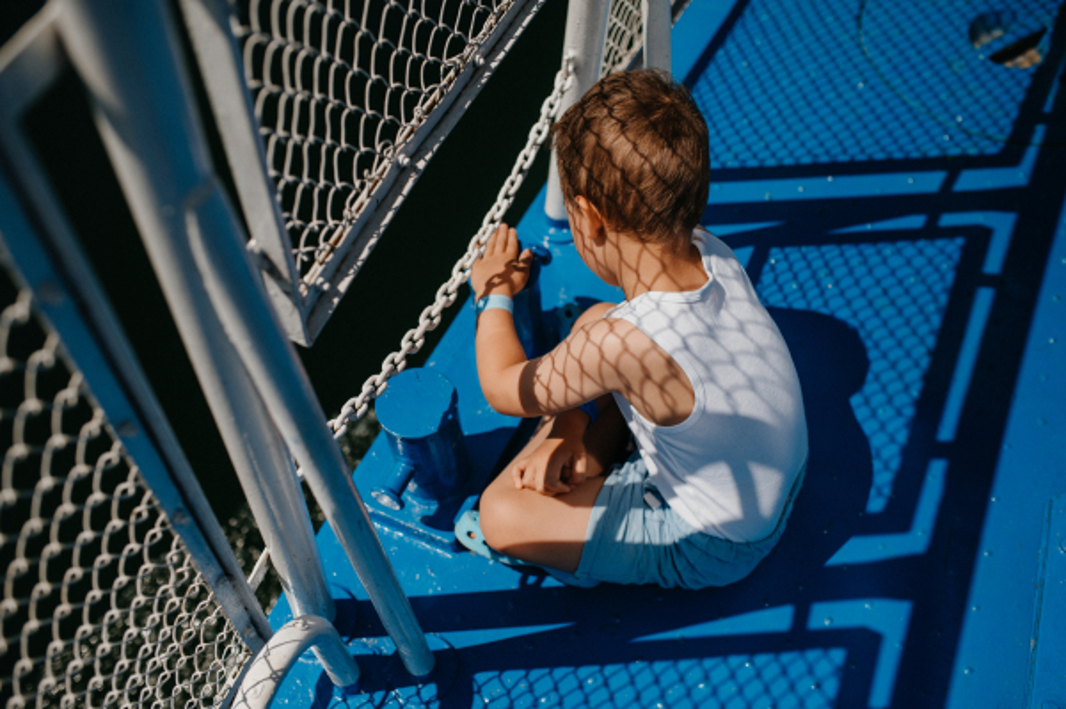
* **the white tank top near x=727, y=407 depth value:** 113.1 cm.
